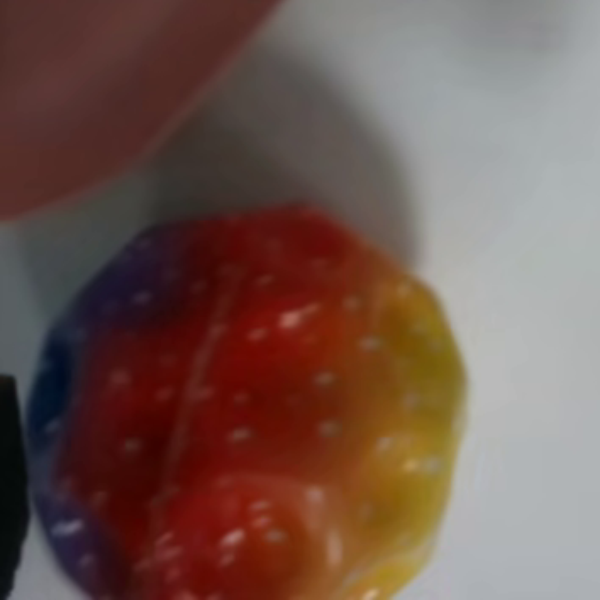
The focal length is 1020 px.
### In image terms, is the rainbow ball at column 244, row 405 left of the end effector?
Yes

